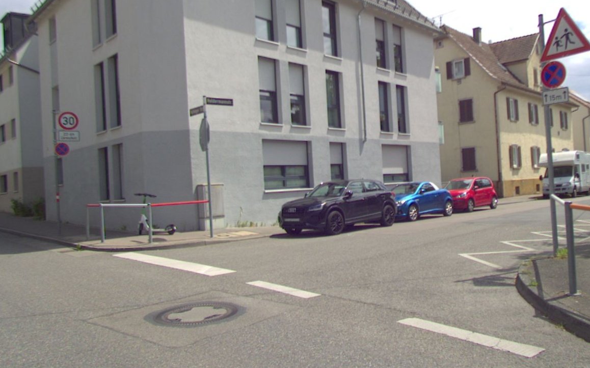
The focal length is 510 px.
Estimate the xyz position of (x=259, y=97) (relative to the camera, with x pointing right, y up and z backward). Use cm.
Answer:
(-119, 289, -1761)

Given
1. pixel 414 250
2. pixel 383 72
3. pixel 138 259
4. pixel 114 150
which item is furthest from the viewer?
pixel 383 72

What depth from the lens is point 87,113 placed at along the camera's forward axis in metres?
18.8

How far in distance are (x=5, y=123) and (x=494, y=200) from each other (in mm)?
26918

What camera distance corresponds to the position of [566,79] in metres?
7.40

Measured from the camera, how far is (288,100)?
18462 millimetres

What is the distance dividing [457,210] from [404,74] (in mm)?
7440

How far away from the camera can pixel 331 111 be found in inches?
822

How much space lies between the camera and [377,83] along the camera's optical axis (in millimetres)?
22689

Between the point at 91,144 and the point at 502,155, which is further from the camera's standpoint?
the point at 502,155

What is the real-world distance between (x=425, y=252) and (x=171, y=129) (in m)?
8.89

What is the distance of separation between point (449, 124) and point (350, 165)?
16454 mm

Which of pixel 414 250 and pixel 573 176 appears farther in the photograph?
pixel 573 176

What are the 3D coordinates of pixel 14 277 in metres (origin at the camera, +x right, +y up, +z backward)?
(-5.01, -1.63, -9.73)

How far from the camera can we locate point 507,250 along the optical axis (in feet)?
30.0

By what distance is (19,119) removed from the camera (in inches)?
1108

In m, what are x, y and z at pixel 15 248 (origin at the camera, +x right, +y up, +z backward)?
(-7.89, -1.78, -15.36)

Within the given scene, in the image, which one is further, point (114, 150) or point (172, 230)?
point (114, 150)

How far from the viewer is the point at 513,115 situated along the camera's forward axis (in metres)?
34.2

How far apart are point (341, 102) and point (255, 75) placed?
4695 mm

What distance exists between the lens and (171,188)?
15.4m

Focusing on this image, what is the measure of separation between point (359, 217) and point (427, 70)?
1406cm

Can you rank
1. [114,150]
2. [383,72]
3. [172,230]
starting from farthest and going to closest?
[383,72] → [114,150] → [172,230]
